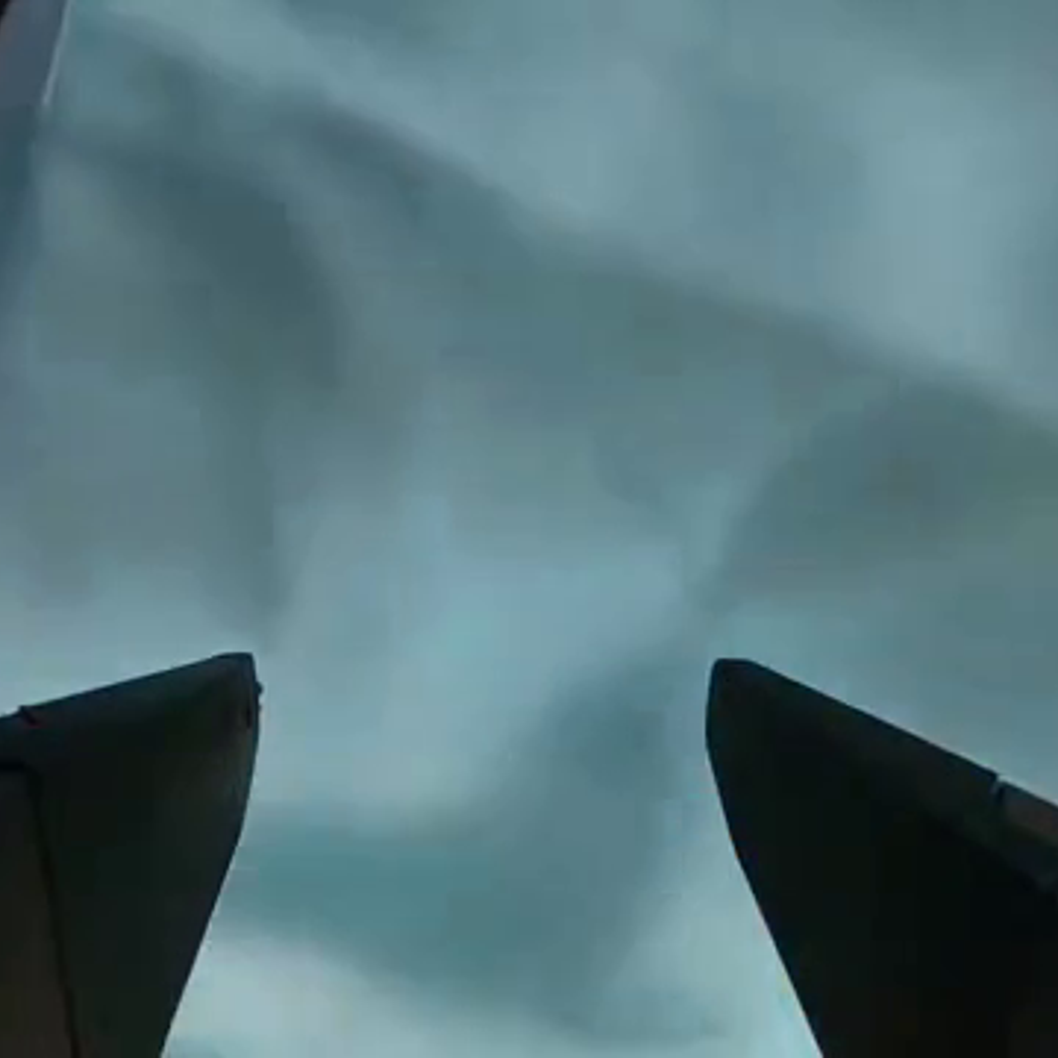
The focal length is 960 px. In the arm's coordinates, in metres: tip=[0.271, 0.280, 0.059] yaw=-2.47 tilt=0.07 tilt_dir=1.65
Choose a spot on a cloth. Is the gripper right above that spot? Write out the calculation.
Cloth: pixel (459, 530)
Going straight down, the gripper lands at: (479, 499)
Error right in the image ≈ -0.003 m
Error up in the image ≈ -0.005 m
Image right, in the arm's axes = (cos(yaw), sin(yaw)) = (cos(-2.47), sin(-2.47)) = (-0.783, -0.622)
Image up, in the arm's axes = (-sin(yaw), cos(yaw)) = (0.622, -0.783)
Move = error right × image right + error up × image up = -0.003 × (-0.783, -0.622) + (-0.005) × (0.622, -0.783) = (-0.001, 0.006) m
New position = tip + move = (0.271, 0.280) + (-0.001, 0.006) = (0.270, 0.286) m
Length of the move = √((-0.001)² + 0.006²) = 0.006 m
Lined up (within 0.02 m)? 0.006 < 0.02, so yes
